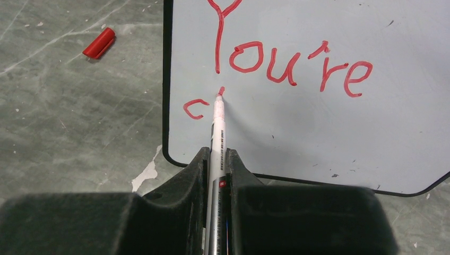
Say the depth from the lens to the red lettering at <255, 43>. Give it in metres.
0.156 metres.
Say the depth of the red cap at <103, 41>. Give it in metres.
0.262 metres.
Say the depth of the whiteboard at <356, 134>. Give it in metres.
0.208 metres.
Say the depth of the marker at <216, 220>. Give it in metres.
0.107 metres.
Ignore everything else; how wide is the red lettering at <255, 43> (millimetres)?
25 millimetres.
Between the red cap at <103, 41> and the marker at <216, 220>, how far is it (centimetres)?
25.2 centimetres.
